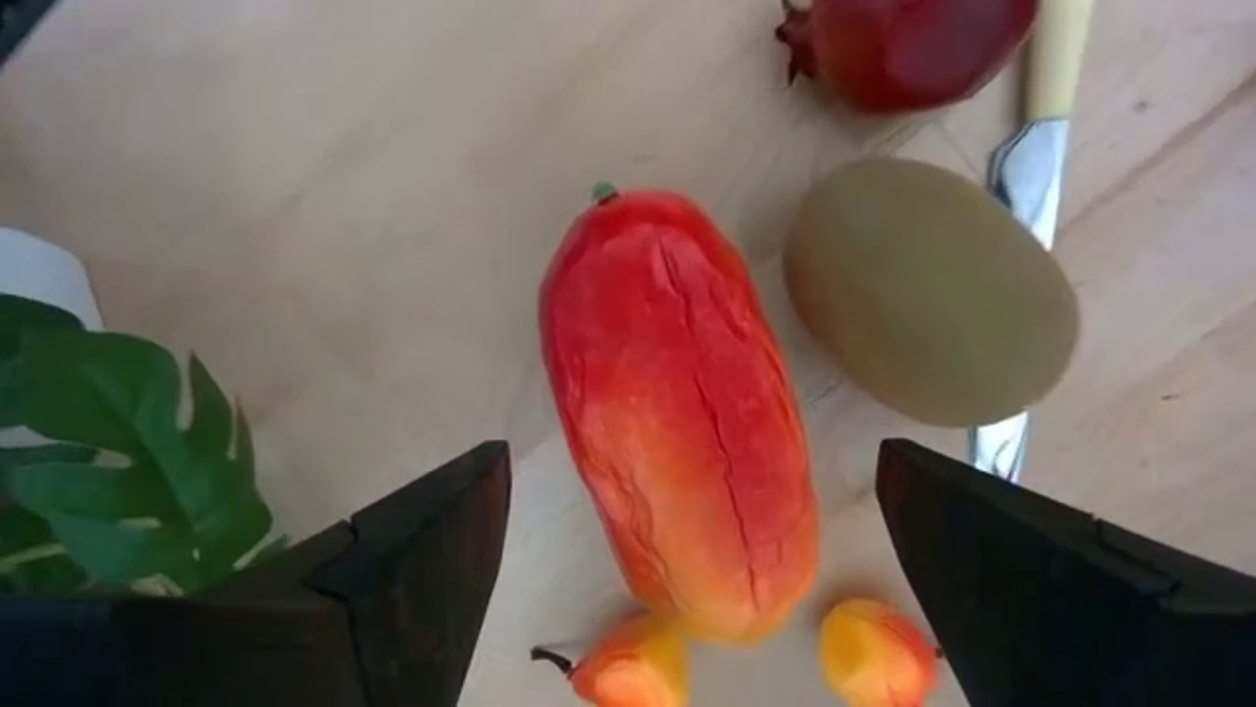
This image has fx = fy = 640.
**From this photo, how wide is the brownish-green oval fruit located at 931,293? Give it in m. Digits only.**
0.047

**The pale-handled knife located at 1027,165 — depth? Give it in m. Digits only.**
0.164

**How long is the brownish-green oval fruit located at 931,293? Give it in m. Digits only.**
0.067

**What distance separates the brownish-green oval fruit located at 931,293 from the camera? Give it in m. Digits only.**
0.128

